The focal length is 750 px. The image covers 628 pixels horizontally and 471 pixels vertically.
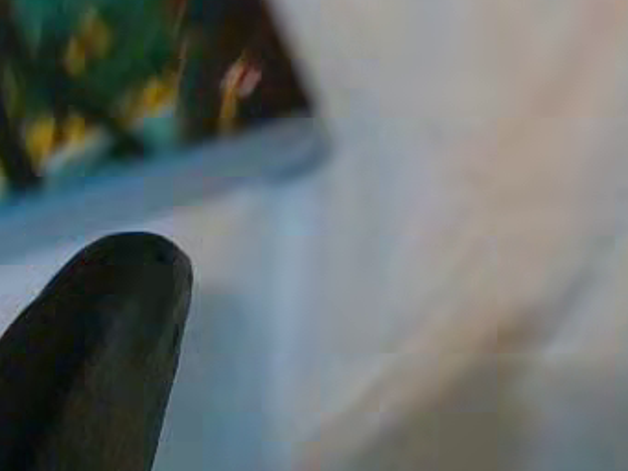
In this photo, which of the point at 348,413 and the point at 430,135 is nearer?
the point at 348,413

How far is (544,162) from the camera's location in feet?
0.458

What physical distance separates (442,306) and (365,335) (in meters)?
0.015

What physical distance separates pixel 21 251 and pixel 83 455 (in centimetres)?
7.0

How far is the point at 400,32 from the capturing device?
0.495ft

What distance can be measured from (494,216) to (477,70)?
32 mm

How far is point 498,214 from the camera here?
135 mm

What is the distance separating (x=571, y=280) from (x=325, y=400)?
0.160 ft

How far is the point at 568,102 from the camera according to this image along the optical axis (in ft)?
0.477

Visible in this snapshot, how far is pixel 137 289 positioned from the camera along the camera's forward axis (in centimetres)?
8.6

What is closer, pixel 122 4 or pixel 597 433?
pixel 597 433

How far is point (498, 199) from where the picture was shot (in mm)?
136

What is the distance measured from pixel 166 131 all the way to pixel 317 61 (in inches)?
1.39

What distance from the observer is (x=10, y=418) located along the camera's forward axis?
65mm

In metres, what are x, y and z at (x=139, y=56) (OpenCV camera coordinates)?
(-0.032, -0.033, 0.137)

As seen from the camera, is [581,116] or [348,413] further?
[581,116]

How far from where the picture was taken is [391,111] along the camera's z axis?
5.63 inches

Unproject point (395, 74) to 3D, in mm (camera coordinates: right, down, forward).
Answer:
(16, -32, 146)

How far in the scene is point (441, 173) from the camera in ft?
0.453

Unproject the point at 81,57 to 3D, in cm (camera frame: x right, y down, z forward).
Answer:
(-4.2, -3.2, 13.7)
